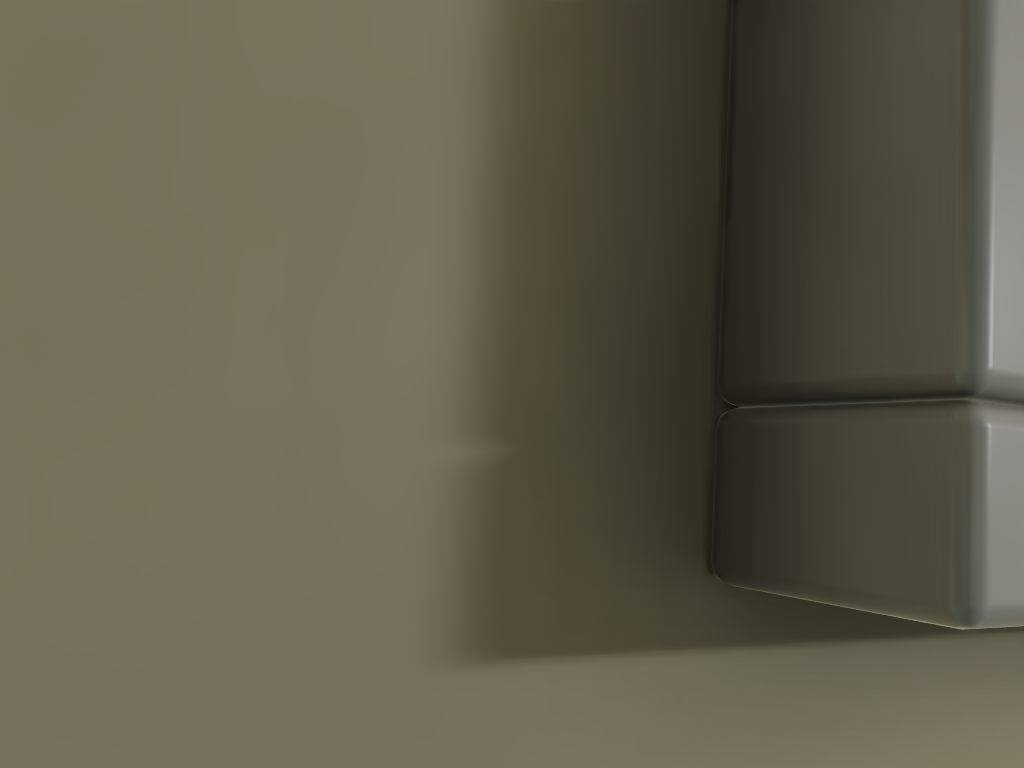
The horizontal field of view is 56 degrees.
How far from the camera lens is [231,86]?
0.127 meters

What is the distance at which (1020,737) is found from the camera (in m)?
0.205

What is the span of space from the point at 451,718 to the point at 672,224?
0.087m

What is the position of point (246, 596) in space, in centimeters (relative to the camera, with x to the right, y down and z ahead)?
(-3.4, 2.7, 12.5)

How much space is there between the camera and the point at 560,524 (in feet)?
0.490

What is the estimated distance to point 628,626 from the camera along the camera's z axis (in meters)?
0.155

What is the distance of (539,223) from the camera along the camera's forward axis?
150 mm

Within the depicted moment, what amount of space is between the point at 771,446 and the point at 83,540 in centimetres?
9.9

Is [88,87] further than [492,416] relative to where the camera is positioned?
No

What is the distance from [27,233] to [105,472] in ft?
0.097

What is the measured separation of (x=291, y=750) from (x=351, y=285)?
0.063 metres

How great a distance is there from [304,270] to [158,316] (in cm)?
2.0

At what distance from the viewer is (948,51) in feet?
0.427

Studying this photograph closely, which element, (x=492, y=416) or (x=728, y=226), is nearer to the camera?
(x=492, y=416)

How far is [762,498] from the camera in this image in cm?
15.2

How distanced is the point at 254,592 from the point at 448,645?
3.0 cm

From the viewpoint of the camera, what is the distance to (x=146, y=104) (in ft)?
0.398

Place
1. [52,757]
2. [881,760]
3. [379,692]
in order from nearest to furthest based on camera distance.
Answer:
[52,757], [379,692], [881,760]

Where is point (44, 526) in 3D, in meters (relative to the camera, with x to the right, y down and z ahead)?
(-0.055, 0.017, 0.113)

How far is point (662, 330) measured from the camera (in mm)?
161

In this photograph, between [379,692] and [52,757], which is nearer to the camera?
[52,757]

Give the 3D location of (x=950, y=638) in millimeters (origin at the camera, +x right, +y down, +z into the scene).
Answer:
(89, 51, 195)

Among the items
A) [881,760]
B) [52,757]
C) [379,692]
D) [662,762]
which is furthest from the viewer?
[881,760]
